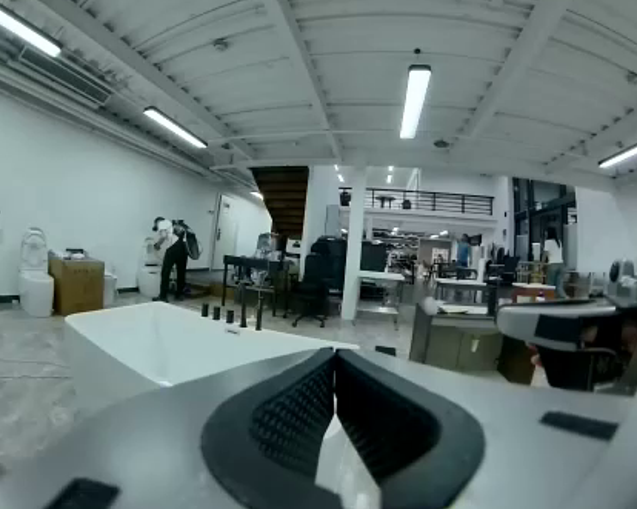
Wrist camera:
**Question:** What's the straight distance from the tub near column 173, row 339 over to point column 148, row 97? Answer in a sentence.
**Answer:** Point column 148, row 97 lies at a distance from the tub near column 173, row 339 of about 3.23 m.

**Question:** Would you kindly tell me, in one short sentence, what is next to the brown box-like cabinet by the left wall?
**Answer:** A white toilet is next to the brown box-like cabinet.

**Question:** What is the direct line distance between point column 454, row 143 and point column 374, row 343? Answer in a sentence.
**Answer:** The distance separating point column 454, row 143 and point column 374, row 343 is roughly 3.32 m.

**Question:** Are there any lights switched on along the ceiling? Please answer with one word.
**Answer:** Yes

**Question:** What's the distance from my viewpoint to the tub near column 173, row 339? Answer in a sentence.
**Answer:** The photo places the tub near column 173, row 339 at a depth of 1.48 m.

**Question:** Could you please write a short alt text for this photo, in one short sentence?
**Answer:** A wide view from a gripper camera of a bright indoor workspace with a white bathtub, desks and a few people.

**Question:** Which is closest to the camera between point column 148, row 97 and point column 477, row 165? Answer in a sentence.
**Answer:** In the comparison between point column 148, row 97 and point column 477, row 165, the closer to the camera is point column 148, row 97.

